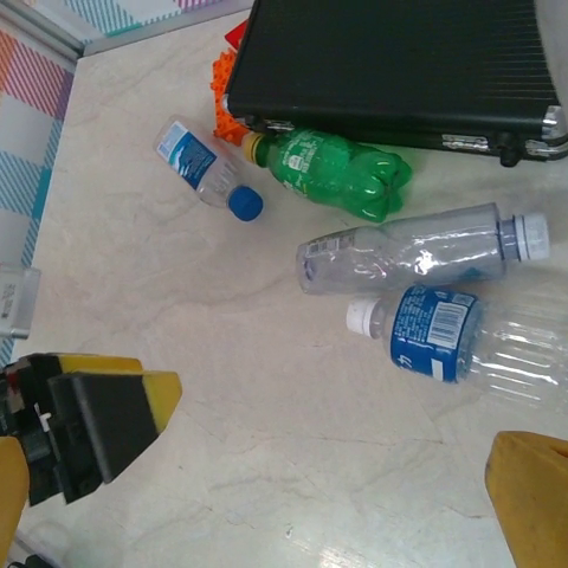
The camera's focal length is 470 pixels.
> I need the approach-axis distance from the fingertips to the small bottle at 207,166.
Approximately 0.397 metres
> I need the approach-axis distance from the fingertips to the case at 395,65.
Approximately 0.323 metres
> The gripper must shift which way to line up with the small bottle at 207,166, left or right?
Left
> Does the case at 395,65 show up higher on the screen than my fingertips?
Yes
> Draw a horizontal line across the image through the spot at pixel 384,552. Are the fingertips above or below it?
Above
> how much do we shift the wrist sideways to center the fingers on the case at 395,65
0.110 metres to the right
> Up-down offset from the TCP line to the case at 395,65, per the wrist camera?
0.067 metres up
